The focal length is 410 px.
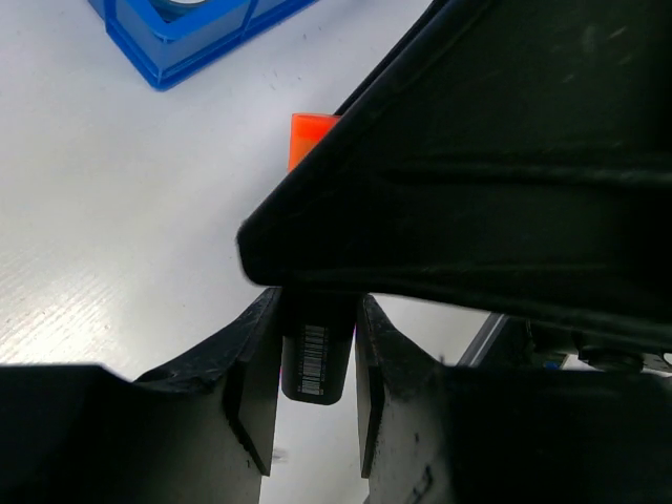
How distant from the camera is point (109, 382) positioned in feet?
0.129

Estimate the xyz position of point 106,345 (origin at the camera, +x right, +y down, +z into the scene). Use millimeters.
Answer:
(-161, 63, 287)

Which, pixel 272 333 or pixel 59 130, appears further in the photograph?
pixel 59 130

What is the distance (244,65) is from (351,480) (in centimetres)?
37.4

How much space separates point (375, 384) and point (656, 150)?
5.6cm

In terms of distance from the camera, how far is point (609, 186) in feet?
0.202

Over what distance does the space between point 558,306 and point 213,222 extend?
11.63 inches

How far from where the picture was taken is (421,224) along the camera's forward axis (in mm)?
71

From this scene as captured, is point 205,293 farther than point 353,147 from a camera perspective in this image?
Yes

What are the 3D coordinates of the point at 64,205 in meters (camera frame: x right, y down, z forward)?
(-0.188, -0.035, 0.283)

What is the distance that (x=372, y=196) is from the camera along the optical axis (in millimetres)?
71

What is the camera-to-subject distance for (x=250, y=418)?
0.279 ft

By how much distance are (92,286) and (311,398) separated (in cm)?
21.0

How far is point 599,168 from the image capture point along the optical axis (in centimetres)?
6.1

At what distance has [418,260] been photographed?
0.074 m

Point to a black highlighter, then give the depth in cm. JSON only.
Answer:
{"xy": [315, 357], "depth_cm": 14.6}

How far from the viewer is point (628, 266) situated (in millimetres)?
66

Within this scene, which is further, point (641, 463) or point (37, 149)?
point (37, 149)

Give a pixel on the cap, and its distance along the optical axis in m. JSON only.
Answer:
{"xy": [309, 137], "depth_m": 0.116}
